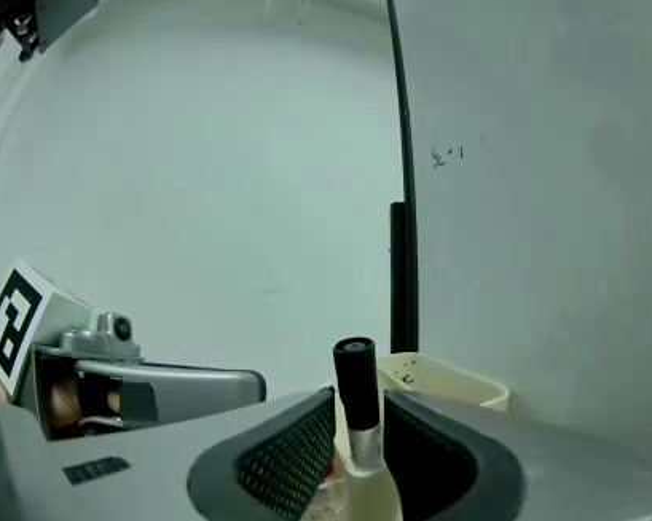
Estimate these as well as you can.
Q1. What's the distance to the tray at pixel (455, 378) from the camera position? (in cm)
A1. Around 16.5 centimetres.

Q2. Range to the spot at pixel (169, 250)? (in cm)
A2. Around 114.2 centimetres.

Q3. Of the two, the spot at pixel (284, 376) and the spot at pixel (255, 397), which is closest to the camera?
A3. The spot at pixel (255, 397).

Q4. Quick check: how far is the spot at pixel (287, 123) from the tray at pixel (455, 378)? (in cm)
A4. Around 162.6 centimetres.

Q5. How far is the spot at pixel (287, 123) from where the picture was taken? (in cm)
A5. Around 142.3 centimetres.

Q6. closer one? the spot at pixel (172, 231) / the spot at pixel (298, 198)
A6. The spot at pixel (172, 231).

